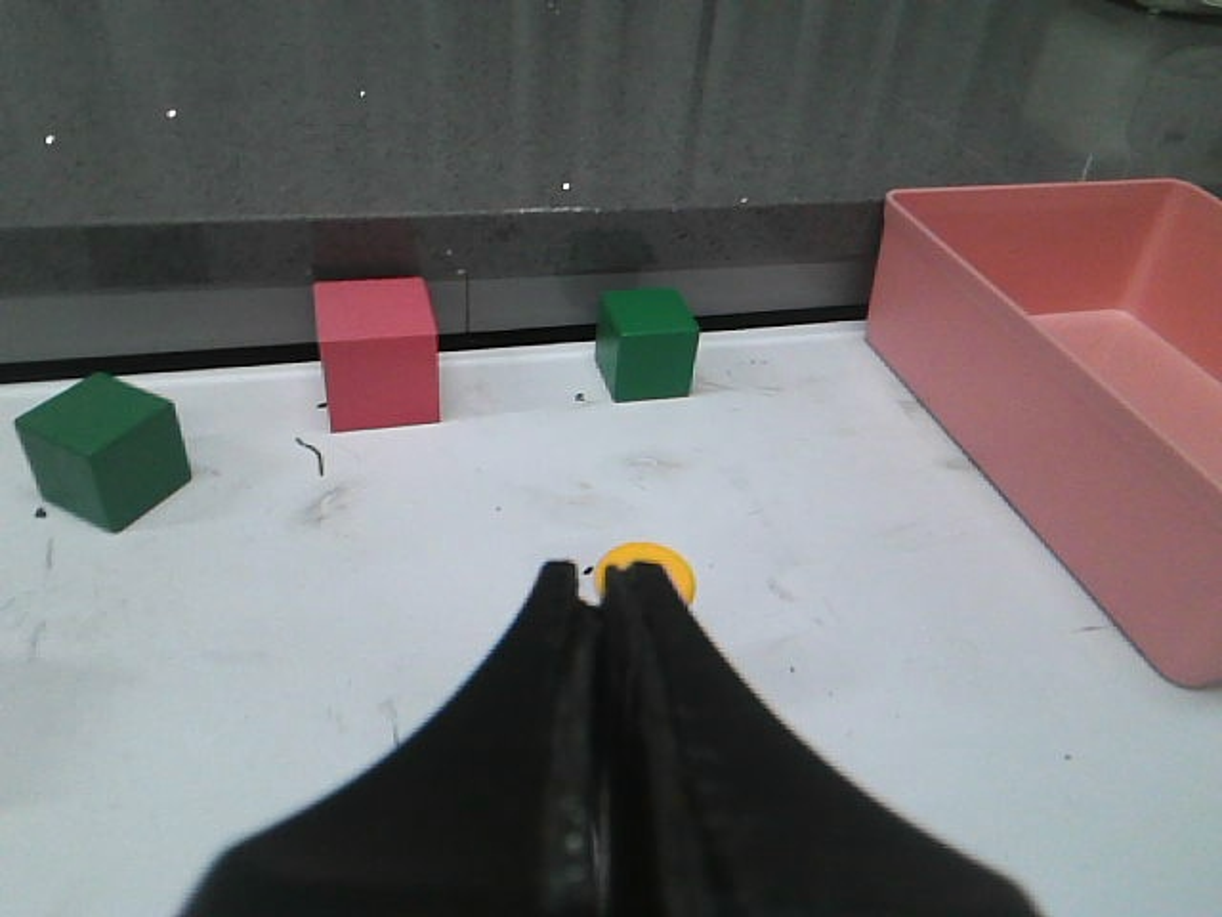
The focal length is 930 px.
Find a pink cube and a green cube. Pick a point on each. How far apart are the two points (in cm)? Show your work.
Pink cube: at (375, 323), depth ≈ 49.0 cm
Green cube: at (104, 447), depth ≈ 41.5 cm
Difference across the image ≈ 11.7 cm
Depth difference = 49.0 - 41.5 = 7.5 cm
Straight-line distance = sqrt(difference across the image^2 + depth difference^2) = sqrt(11.7^2 + 7.5^2) = 13.9 cm
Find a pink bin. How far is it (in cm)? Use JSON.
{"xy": [1117, 409], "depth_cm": 42.2}
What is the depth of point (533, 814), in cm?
6.4
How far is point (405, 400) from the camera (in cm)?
50.8
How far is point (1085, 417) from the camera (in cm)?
44.3
